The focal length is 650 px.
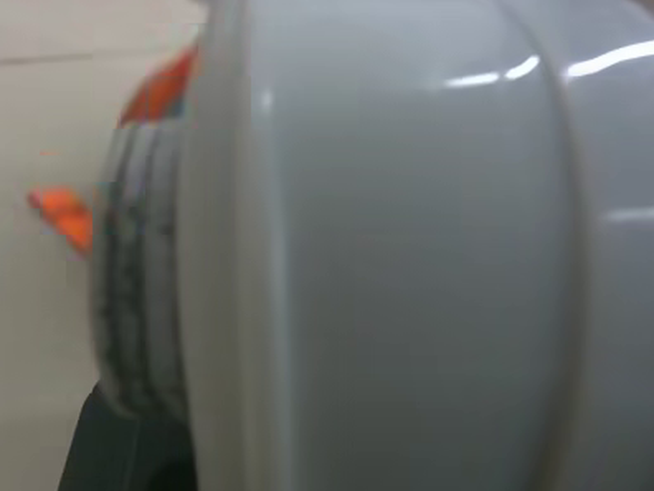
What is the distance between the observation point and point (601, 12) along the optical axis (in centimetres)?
6.1

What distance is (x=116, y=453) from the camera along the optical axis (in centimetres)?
6.2

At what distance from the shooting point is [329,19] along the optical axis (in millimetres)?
53

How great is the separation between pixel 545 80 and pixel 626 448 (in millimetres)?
28

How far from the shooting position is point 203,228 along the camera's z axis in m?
0.044

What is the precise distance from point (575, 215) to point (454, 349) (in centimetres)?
1.3

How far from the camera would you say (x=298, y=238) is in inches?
1.74

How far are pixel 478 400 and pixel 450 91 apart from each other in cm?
2.3

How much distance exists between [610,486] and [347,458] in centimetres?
2.0

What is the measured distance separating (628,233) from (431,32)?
0.85 inches

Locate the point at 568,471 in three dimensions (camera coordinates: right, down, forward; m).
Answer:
(0.017, 0.016, 0.050)

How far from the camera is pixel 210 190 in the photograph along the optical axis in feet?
0.146

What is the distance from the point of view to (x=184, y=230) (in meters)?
0.045

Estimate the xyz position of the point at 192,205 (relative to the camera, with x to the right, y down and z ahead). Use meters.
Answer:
(-0.009, -0.003, 0.045)

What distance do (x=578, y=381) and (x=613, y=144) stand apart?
18 millimetres

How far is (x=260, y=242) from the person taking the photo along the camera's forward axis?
0.043m

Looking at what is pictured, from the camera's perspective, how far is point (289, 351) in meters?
0.045

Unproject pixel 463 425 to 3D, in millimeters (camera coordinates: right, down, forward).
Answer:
(10, 13, 48)
